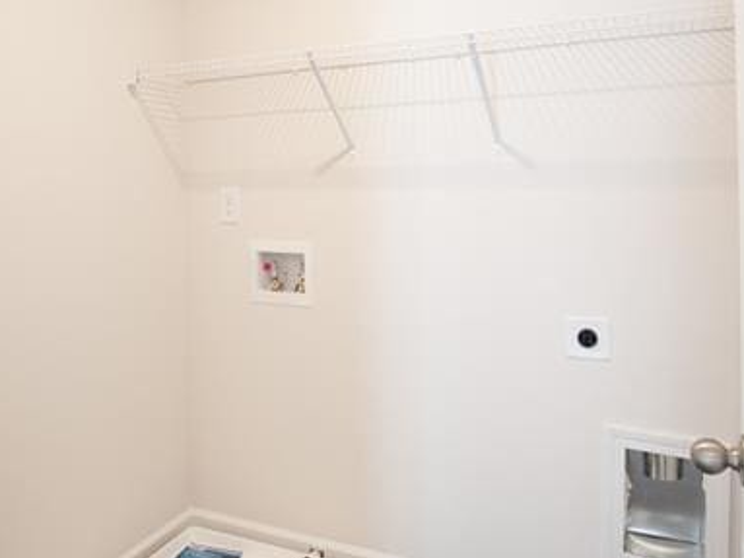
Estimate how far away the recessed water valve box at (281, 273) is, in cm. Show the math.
Opposite edges: (281, 241), (281, 303)
Real size ≈ 22.4 cm
Size in pixels = 303 − 241 = 62 px
Focal length ≈ 710 px
Depth = focal length × real size / size in pixels = 710 × 22.4 / 62 = 256.5 cm
